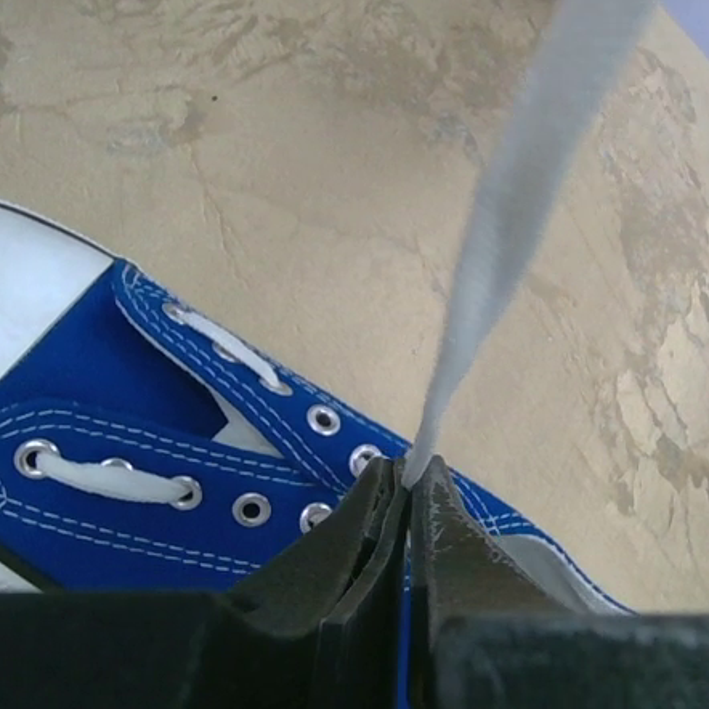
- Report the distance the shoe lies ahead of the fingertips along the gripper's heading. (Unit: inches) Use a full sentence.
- Moving straight along its axis, the tool tip reaches the level of the shoe after 0.5 inches.
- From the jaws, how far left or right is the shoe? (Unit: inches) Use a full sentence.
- Seen from the wrist camera, the shoe is offset from the fingertips by 3.2 inches left.
